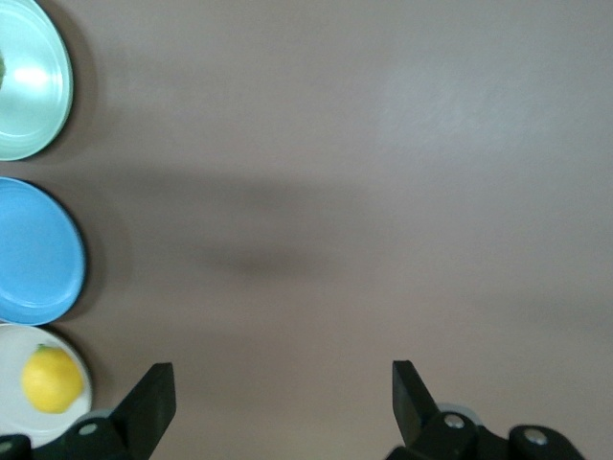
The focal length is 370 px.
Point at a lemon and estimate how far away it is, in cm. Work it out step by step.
Position in the image: (51, 379)
Edges: (28, 358), (72, 401)
Apparent span = sqrt((72 - 28)^2 + (401 - 358)^2) = 62 px
Real span: about 7.9 cm
Depth = focal length * real span / apparent span = 370 * 7.9 / 62 = 47.1 cm
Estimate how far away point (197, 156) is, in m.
0.43
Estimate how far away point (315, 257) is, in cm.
43.8
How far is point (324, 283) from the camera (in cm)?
44.4
